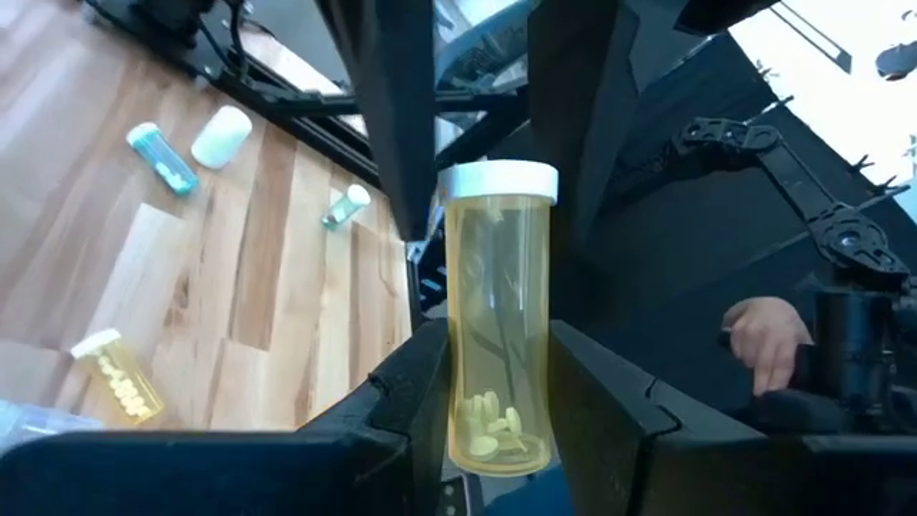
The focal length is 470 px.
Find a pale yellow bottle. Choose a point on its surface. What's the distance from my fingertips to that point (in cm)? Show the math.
Where the fingertips would meet: at (504, 343), depth ≈ 11.0 cm
Pale yellow bottle: at (497, 194), depth ≈ 9.3 cm
Forward = object depth - fingertip depth = 9.3 - 11.0 = -1.7 cm
Right of the fingertips ≈ -0.3 cm
Down from the fingertips ≈ -3.3 cm
Total distance = sqrt(forward^2 + right^2 + down^2) = sqrt((-1.7)^2 + (-0.3)^2 + (-3.3)^2) = 3.7 cm
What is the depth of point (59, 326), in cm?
30.3
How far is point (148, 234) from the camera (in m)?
0.381
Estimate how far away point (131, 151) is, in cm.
40.6
